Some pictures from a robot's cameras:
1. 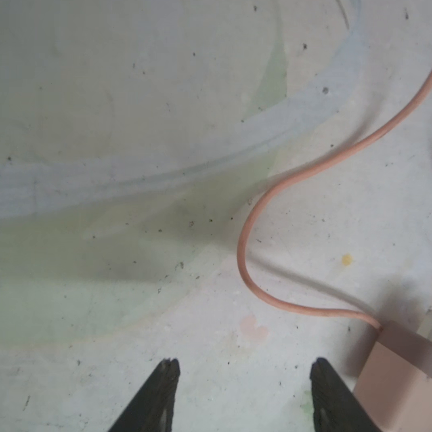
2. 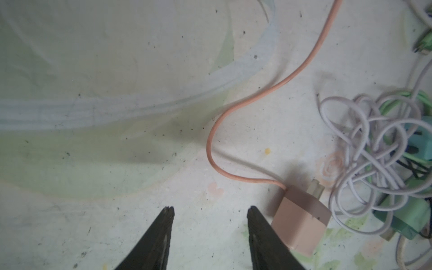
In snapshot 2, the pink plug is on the right.
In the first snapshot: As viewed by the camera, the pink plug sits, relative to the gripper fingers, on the right.
